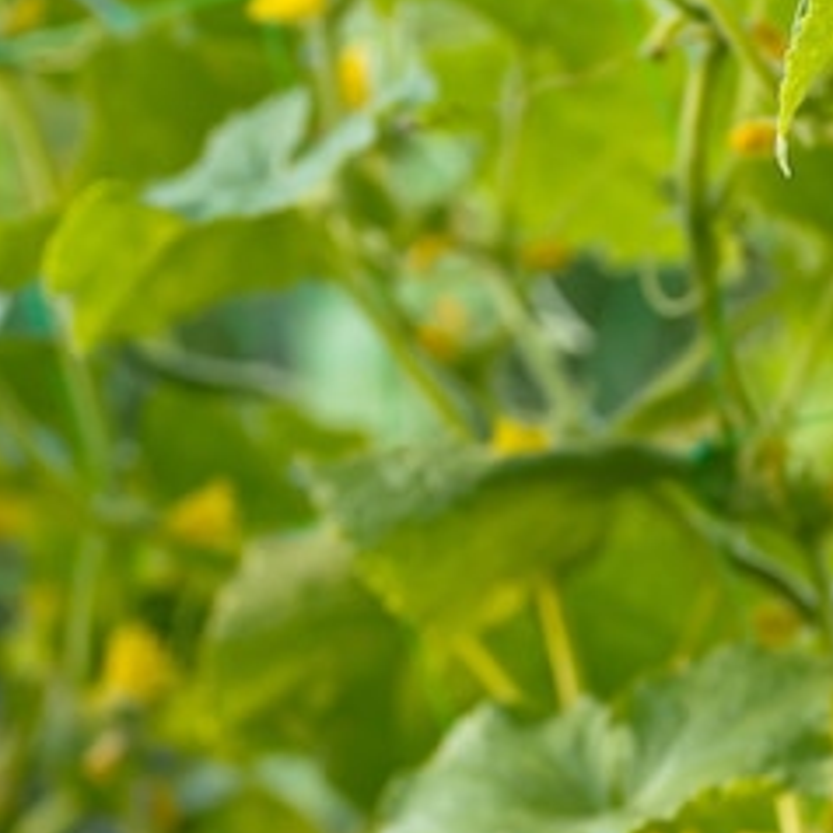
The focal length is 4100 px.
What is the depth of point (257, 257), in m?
1.300
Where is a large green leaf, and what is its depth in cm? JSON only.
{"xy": [565, 820], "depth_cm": 108.9}
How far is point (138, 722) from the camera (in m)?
1.442
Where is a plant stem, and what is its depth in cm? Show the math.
Location: (708, 232)
Endpoints: (698, 50), (733, 432)
Apparent size = sqrt((733 - 698)**2 + (432 - 50)**2) = 384 px
Real size ~ 10.9 cm
Distance from the camera = focal length * real size / apparent size = 4100 * 10.9 / 384 = 116.4 cm
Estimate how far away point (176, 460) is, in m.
1.485
